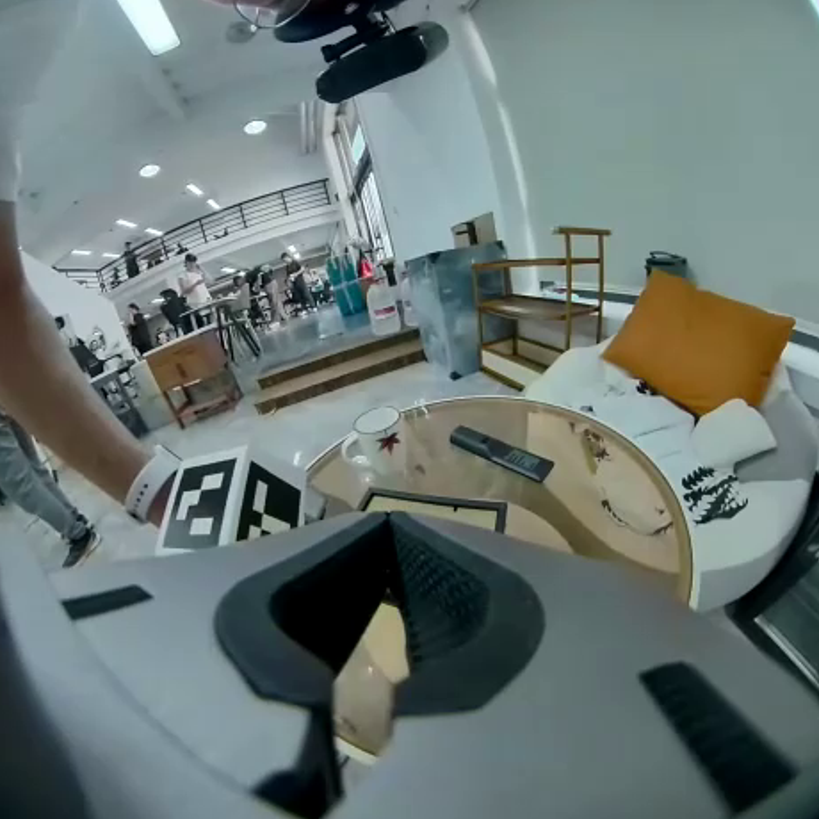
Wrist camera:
1. Find the true width of the white mug. Measure in inches.
3.7
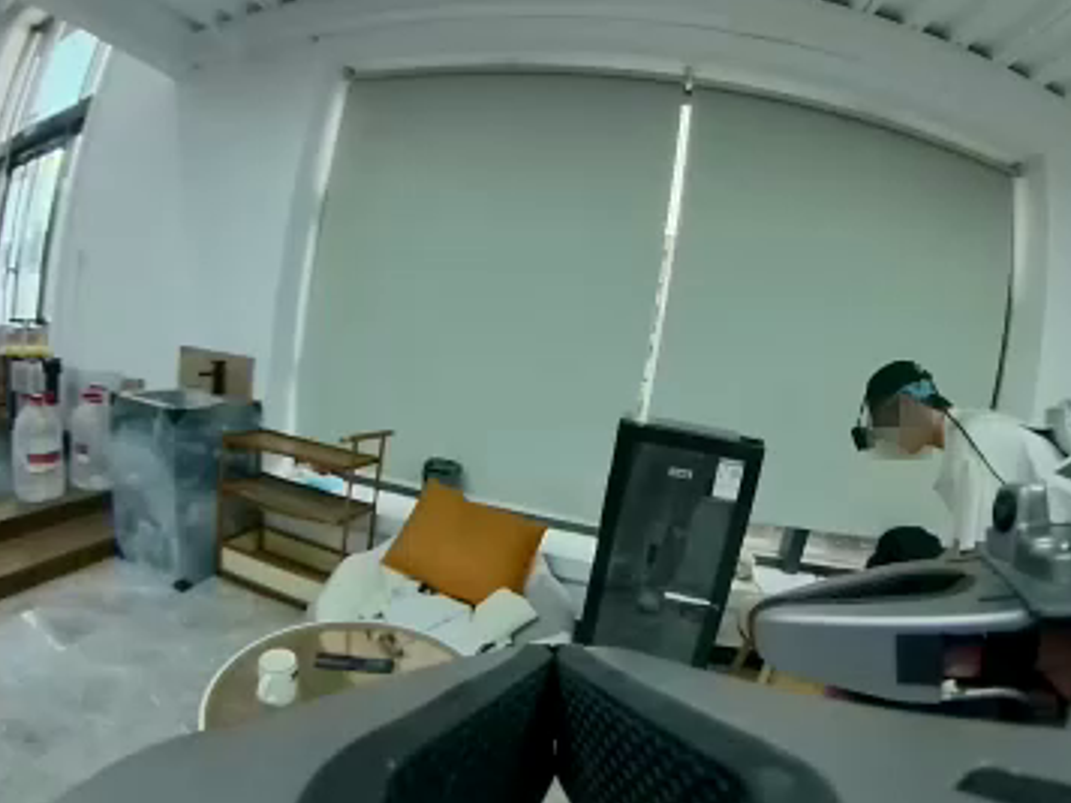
2. Find the true width of the orange cushion. Measure in inches.
20.3
